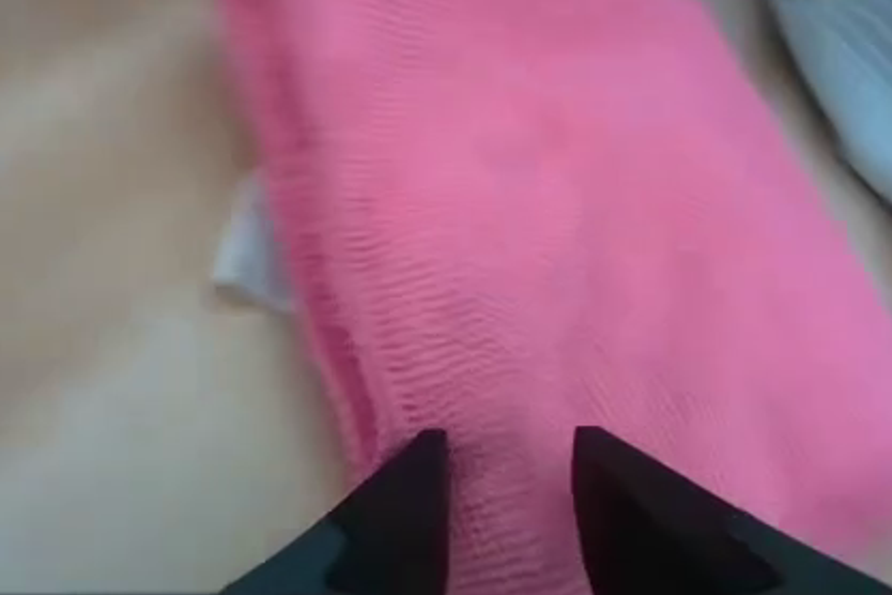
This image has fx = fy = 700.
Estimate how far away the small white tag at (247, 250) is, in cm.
12.4
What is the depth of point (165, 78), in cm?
13.0
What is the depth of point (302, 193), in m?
0.125
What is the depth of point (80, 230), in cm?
10.9
